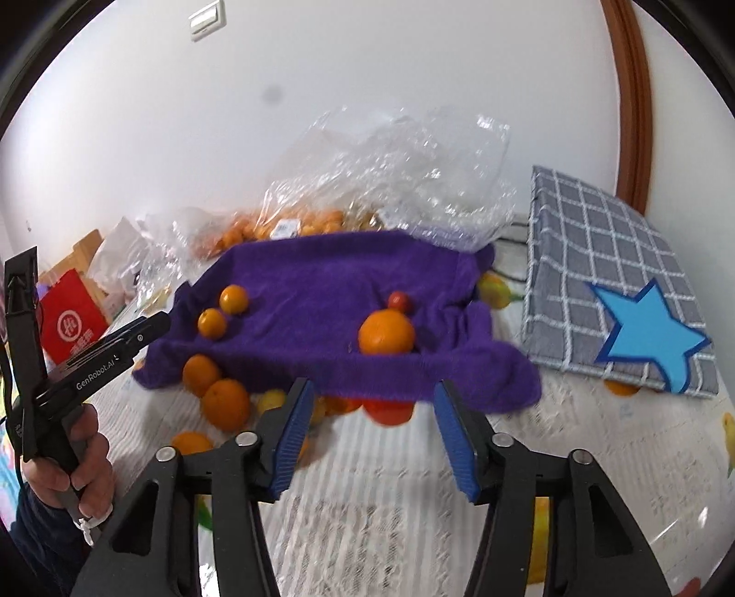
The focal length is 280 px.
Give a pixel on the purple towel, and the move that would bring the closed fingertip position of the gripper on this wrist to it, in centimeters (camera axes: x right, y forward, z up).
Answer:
(321, 275), offset (-6.5, 21.2, 8.1)

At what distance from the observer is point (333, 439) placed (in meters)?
0.182

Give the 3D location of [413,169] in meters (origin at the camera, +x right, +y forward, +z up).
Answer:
(0.054, 0.346, 0.194)

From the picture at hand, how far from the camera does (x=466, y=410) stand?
0.094 m

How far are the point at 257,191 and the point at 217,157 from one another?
0.128 metres

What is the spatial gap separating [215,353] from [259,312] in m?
0.095

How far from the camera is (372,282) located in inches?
12.24

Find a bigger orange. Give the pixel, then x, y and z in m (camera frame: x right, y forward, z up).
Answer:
(386, 331), at (0.010, 0.204, -0.014)

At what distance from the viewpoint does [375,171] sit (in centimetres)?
38.8

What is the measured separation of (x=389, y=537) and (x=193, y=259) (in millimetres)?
472

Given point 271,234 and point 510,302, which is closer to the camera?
point 510,302

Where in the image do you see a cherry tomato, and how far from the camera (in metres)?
(398, 300), 0.254 metres

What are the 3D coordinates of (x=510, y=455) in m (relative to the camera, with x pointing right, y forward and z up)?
(0.041, 0.069, -0.043)

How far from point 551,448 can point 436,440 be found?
0.268 feet

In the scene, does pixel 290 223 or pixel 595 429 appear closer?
pixel 595 429

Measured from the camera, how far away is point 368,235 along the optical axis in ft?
1.138

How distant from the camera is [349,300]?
293 millimetres

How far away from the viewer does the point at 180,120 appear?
40.6cm

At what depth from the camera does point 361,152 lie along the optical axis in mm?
402

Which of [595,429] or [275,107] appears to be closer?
[595,429]
